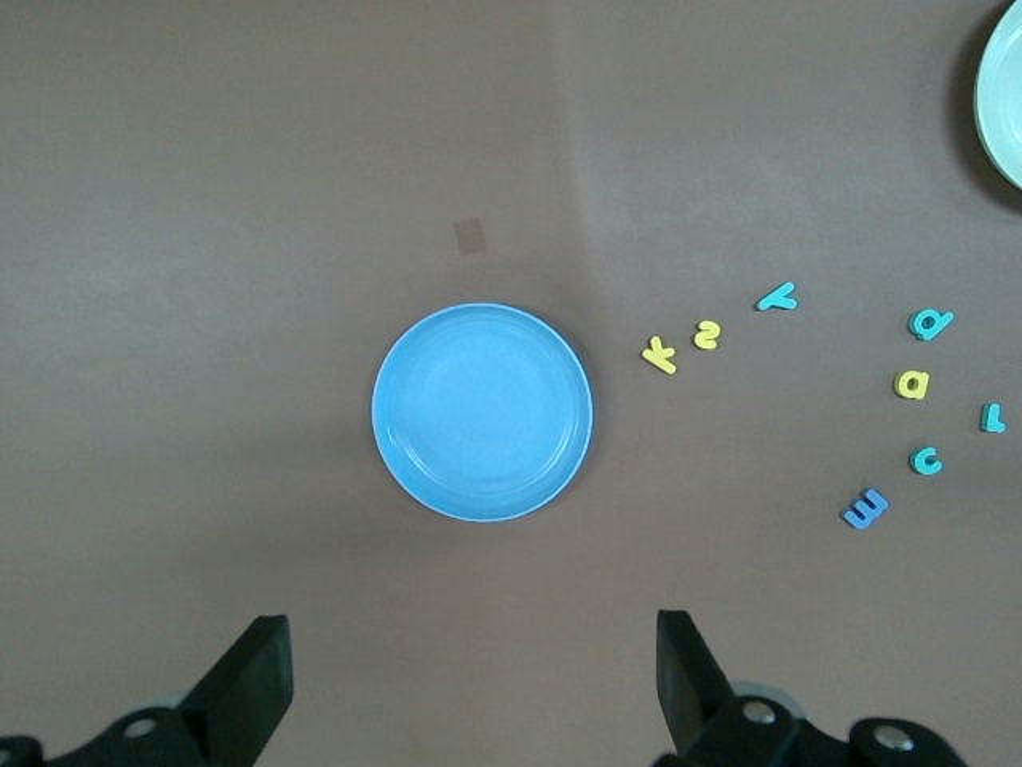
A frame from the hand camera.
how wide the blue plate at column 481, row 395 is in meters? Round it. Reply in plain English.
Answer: Close to 0.20 m.
